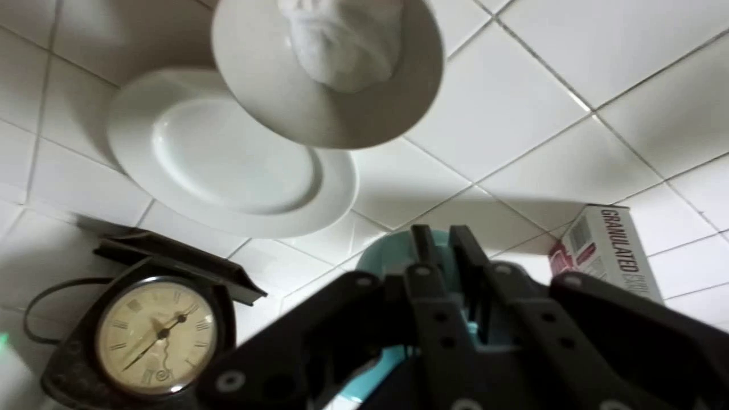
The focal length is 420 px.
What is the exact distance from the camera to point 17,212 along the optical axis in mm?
499

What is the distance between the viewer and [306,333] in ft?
0.321

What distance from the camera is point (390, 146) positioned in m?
0.352

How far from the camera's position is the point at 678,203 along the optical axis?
373 millimetres

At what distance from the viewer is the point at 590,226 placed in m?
0.382

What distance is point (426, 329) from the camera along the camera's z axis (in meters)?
0.093

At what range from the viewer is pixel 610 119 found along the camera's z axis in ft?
1.012

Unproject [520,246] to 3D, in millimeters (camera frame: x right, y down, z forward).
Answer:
(167, 43, 451)

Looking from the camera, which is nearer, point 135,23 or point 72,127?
point 135,23

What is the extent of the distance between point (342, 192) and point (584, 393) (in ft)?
1.023

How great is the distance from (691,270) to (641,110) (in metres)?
0.260

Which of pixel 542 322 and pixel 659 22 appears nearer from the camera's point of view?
pixel 542 322

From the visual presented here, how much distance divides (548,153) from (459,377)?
306 millimetres

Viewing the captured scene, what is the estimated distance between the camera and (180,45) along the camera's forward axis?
29.1 cm

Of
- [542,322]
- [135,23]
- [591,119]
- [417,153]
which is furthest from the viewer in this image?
[417,153]

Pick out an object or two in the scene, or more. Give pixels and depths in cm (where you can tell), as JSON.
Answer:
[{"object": "bowl", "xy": [365, 122], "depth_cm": 27.5}, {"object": "cup", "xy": [382, 254]}]

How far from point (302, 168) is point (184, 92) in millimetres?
113

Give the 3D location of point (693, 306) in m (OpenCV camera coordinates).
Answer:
(0.406, 0.124, 0.518)
